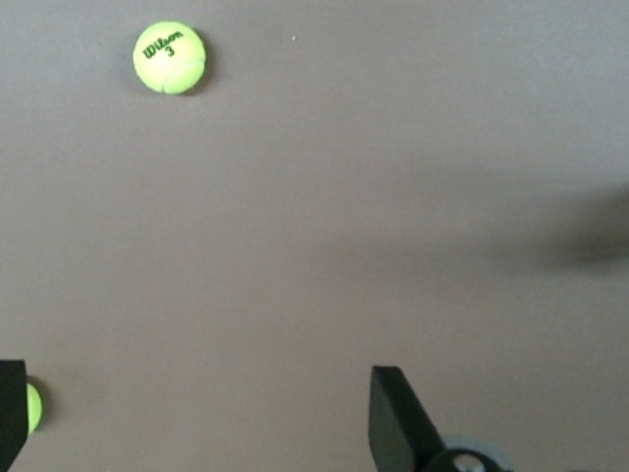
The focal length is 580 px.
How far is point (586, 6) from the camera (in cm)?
56.2
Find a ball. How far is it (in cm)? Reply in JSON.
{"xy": [168, 50], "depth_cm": 53.6}
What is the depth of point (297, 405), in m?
0.644
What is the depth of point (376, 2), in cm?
57.5
